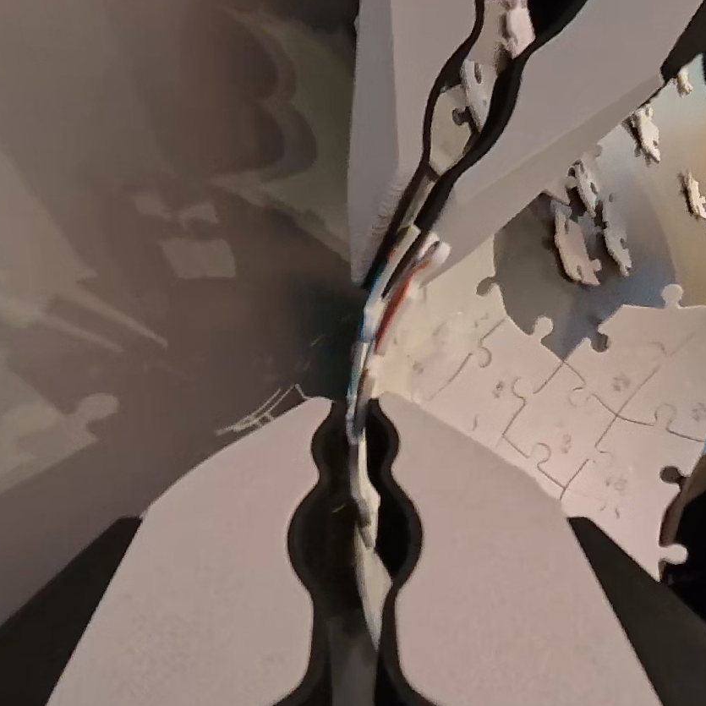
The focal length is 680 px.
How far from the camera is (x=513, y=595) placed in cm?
7.8

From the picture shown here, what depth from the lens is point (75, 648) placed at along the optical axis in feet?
0.23

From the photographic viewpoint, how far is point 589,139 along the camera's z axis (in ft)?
0.45

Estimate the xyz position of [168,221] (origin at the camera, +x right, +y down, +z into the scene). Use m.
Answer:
(-0.037, -0.025, 0.144)

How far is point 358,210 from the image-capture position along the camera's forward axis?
14.1 centimetres

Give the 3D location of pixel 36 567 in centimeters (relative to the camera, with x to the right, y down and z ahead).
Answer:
(-5.1, 3.6, 10.7)

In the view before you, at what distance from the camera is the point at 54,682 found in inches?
2.63

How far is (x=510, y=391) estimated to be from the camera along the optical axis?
0.18 metres

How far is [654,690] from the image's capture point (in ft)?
0.21

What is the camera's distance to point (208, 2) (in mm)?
168

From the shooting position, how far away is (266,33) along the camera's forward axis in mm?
181
